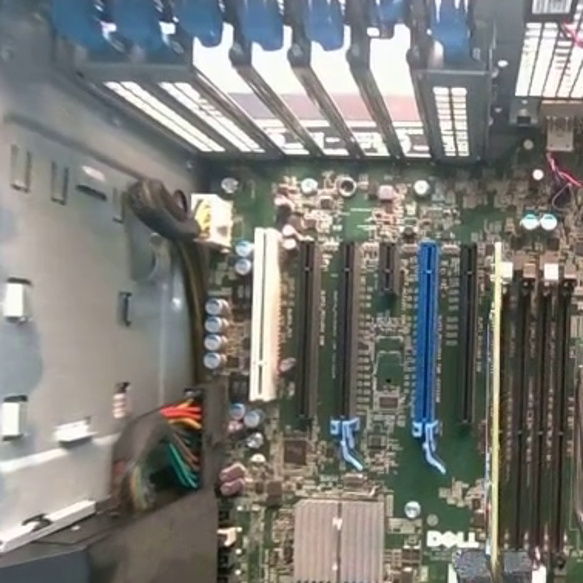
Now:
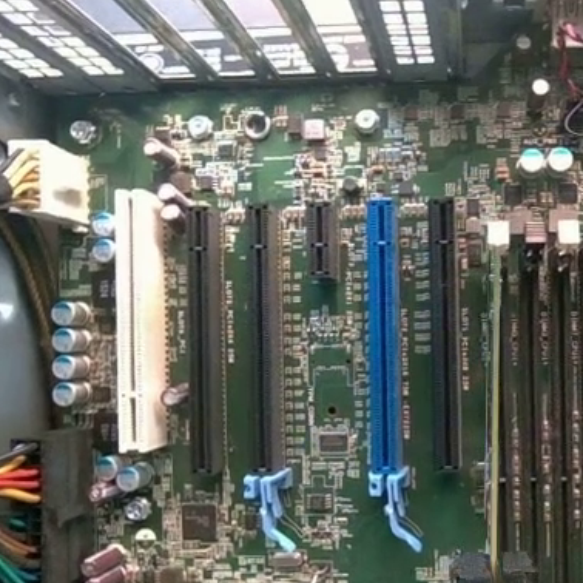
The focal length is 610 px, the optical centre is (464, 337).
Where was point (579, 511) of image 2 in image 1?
[549, 455]
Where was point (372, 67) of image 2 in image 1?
[427, 153]
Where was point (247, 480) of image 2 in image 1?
[333, 423]
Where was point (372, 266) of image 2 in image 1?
[422, 286]
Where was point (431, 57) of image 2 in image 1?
[467, 151]
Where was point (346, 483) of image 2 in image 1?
[395, 429]
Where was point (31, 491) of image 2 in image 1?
[197, 421]
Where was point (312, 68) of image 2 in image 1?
[386, 151]
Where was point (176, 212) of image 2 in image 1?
[293, 244]
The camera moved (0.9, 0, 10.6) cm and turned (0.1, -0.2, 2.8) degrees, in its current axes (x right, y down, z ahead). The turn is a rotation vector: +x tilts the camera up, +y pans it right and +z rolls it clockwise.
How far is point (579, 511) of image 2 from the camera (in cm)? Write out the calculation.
Same point in image 1: (549, 455)
Lens distortion: small
With the camera's turn undone = (549, 455) rotated by (-0.1, 0.2, -2.8) degrees = (557, 452)
Shift in y = 452 − 511 = -59 px
Pixels from centre = 452 − 337 = 115 px
Depth = (focal length × move down − pixels from centre × move ahead) / shift = (610 × 0 − 115 × 10.6) / (-59) = (0 − 1219) / (-59) = -1219 / (-59) = 20.7 cm
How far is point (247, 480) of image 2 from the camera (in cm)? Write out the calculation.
Same point in image 1: (333, 423)
Lens distortion: small
With the camera's turn undone = (333, 423) rotated by (-0.1, 0.2, -2.8) degrees = (340, 430)
Shift in x = 340 − 247 = 93 px
Pixels from centre = 340 − 464 = -124 px
Depth = (focal length × move right − pixels from centre × move ahead) / shift = (610 × 0.9 − (-124) × 10.6) / 93 = (549 − (-1314.4)) / 93 = 1863.4 / 93 = 20.0 cm
